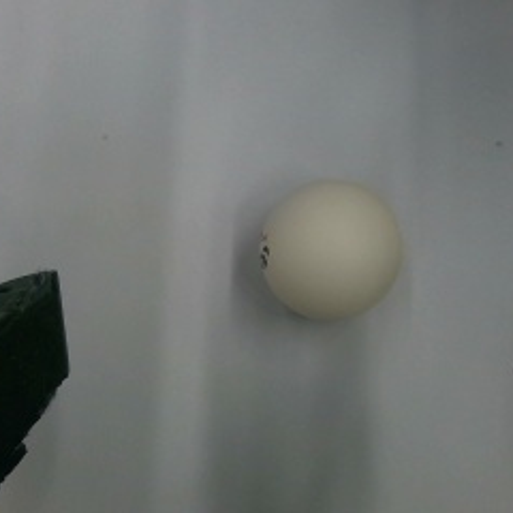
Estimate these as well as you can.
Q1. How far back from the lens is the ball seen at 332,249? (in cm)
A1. 11.9 cm.

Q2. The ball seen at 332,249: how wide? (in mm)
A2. It measures about 38 mm.

